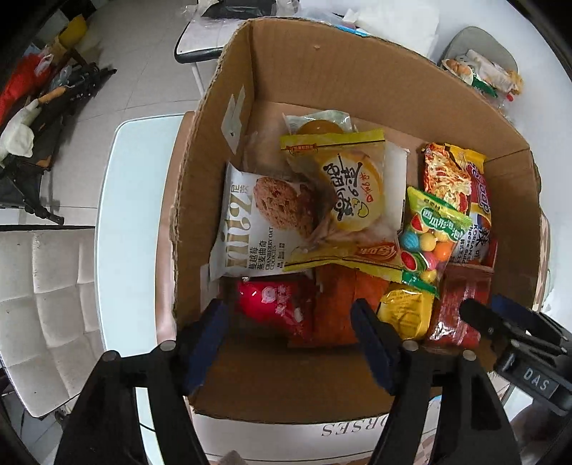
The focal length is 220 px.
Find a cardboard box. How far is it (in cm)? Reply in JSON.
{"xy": [275, 62], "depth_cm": 13.2}
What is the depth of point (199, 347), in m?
0.078
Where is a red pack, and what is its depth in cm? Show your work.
Pixel: (281, 304)
Edge pixels: (238, 301), (312, 308)
Span in pixels = sqrt((312 - 238)**2 + (308 - 301)**2) = 74 px
Physical span ~ 5.7 cm
Depth = focal length * physical span / span in pixels = 220 * 5.7 / 74 = 16.9 cm
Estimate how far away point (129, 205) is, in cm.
19.1
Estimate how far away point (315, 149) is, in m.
0.153
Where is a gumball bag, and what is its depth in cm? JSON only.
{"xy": [435, 228], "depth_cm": 15.9}
